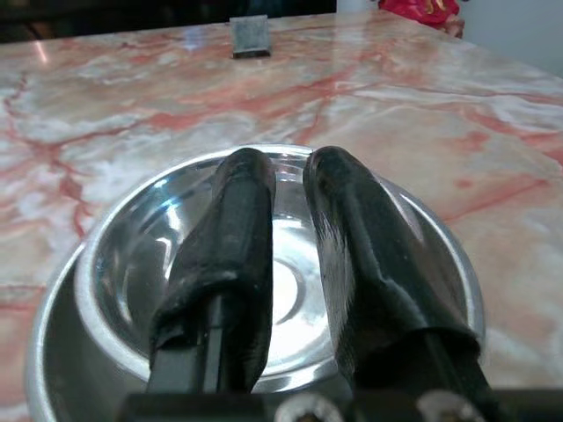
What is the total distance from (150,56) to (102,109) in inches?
9.14

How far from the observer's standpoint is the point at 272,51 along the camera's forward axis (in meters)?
0.575

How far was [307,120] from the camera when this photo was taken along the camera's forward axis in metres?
0.359

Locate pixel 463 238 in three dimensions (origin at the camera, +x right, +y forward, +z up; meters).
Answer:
(0.115, 0.217, -0.021)

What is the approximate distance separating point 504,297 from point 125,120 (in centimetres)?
38.0

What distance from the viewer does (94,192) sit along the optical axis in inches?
10.88

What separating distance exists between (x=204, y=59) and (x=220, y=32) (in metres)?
0.194

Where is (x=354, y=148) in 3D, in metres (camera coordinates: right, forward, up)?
(0.067, 0.309, 0.050)

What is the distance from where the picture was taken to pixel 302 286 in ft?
0.595

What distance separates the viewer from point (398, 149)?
0.997 feet

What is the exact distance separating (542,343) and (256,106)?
0.327 metres

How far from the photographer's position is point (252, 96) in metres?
0.420

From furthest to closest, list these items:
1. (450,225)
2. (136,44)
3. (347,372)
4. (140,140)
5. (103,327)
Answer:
(136,44)
(140,140)
(450,225)
(103,327)
(347,372)

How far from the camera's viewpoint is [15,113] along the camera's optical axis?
1.389ft

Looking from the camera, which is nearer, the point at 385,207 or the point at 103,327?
the point at 385,207

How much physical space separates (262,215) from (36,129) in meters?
0.413

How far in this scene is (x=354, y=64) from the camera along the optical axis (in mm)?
500

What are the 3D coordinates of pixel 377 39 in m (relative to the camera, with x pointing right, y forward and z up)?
(0.172, 0.606, 0.286)

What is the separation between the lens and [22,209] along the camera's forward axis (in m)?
0.262

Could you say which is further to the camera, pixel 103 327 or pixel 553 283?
pixel 553 283

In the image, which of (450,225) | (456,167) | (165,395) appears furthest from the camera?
(456,167)

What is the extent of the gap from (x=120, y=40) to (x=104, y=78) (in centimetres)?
26.8

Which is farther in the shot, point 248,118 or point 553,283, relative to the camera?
point 248,118
